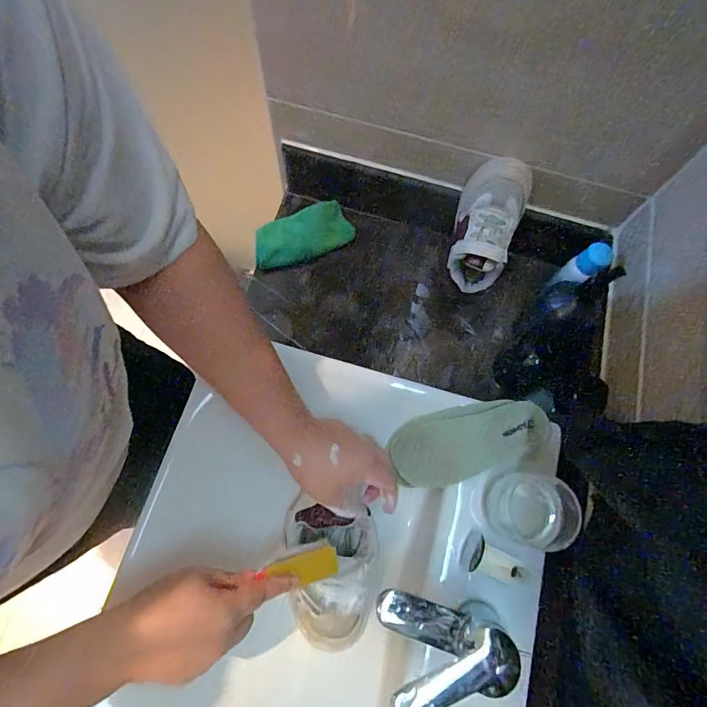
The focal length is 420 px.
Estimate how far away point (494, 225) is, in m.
0.558
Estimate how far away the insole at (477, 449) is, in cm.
50.0
